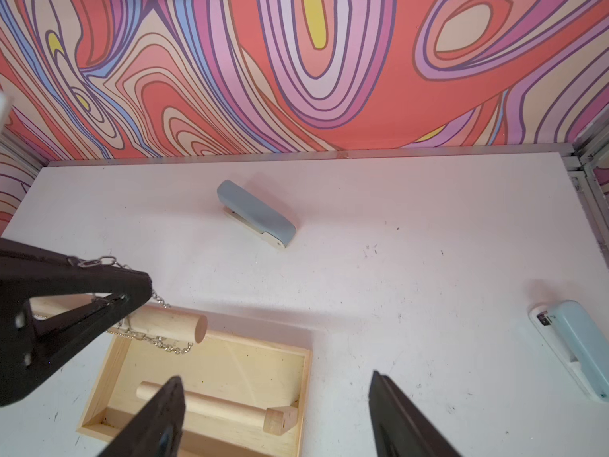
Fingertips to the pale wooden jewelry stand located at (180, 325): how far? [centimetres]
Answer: around 11.0cm
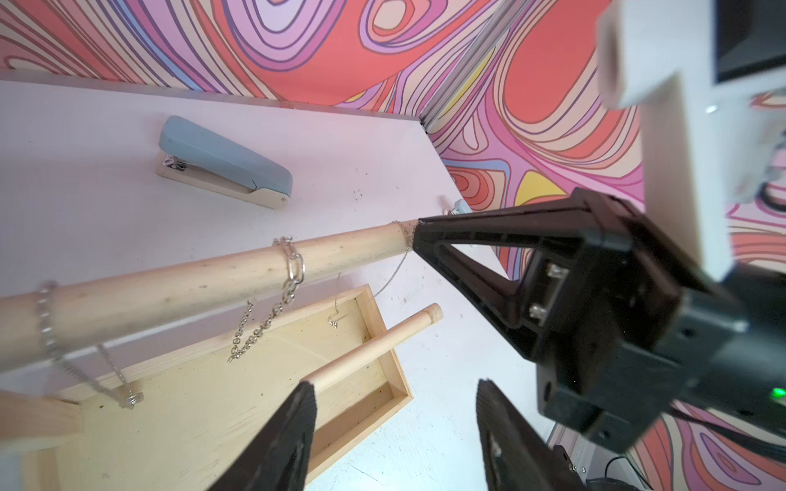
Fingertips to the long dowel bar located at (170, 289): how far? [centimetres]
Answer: around 8.1cm
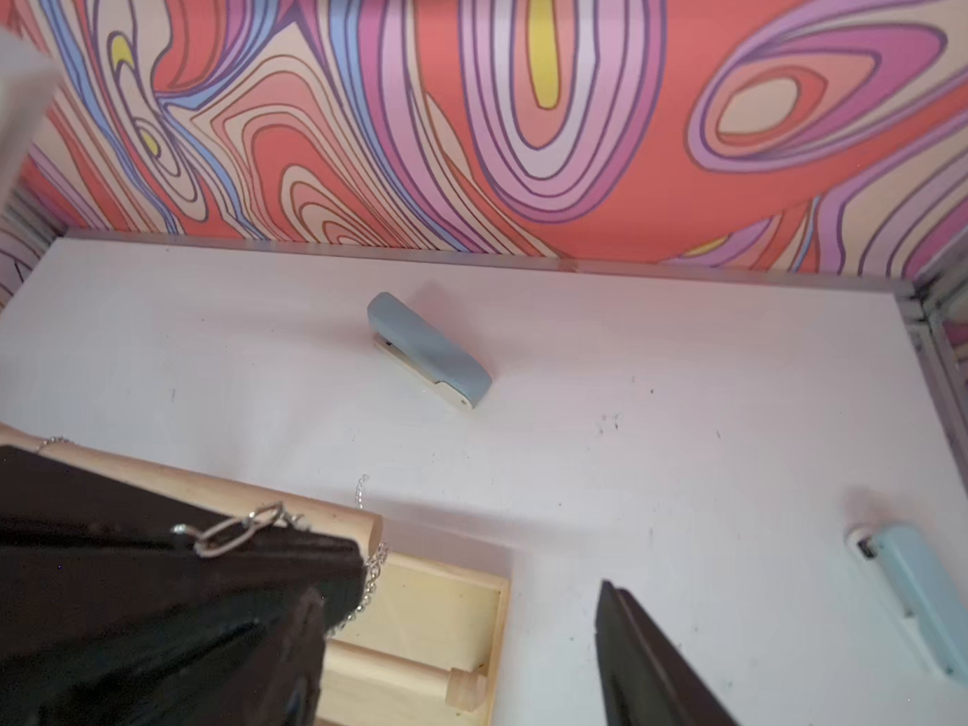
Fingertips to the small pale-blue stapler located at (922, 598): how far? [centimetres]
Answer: around 44.0cm
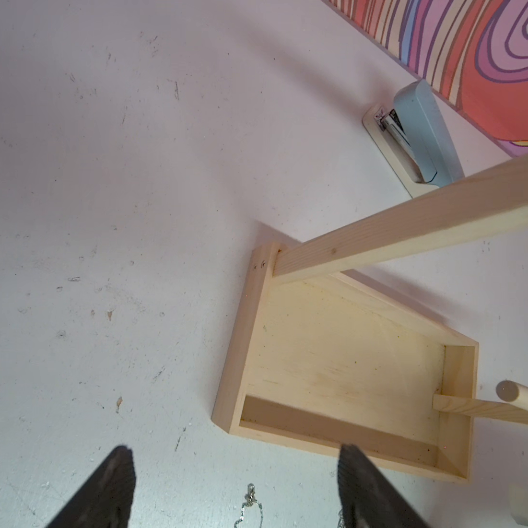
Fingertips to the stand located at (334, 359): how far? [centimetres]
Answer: around 26.2cm
